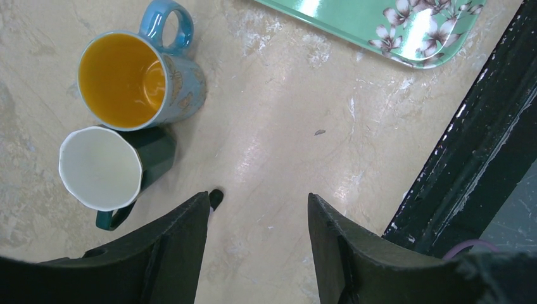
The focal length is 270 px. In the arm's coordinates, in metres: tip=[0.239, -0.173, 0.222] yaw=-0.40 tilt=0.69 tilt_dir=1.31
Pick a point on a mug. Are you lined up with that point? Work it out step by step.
Mug: at (114, 161)
Going straight down, the gripper lands at: (281, 147)
Error right in the picture ≈ -0.155 m
Error up in the picture ≈ -0.004 m
Picture right, in the arm's axes = (cos(yaw), sin(yaw)) = (cos(-0.40), sin(-0.40)) = (0.921, -0.389)
Picture up, in the arm's axes = (-sin(yaw), cos(yaw)) = (0.389, 0.921)
Move = error right · picture right + error up · picture up = -0.155 · (0.921, -0.389) + (-0.004) · (0.389, 0.921) = (-0.144, 0.057) m
Target = tip + move = (0.239, -0.173) + (-0.144, 0.057) = (0.095, -0.116) m
Distance to move = √((-0.144)² + 0.057²) = 0.155 m
Lined up (within 0.02 m)? 0.155 ≥ 0.02, so no
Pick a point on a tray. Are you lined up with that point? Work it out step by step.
Tray: at (415, 31)
Going straight down, the gripper lands at: (281, 147)
Error right in the picture ≈ 0.153 m
Error up in the picture ≈ 0.141 m
Picture right, in the arm's axes = (cos(yaw), sin(yaw)) = (cos(-0.40), sin(-0.40)) = (0.921, -0.389)
Picture up, in the arm's axes = (-sin(yaw), cos(yaw)) = (0.389, 0.921)
Move = error right · picture right + error up · picture up = 0.153 · (0.921, -0.389) + 0.141 · (0.389, 0.921) = (0.196, 0.070) m
Target = tip + move = (0.239, -0.173) + (0.196, 0.070) = (0.435, -0.103) m
Distance to move = √(0.196² + 0.070²) = 0.208 m
Lined up (within 0.02 m)? 0.208 ≥ 0.02, so no
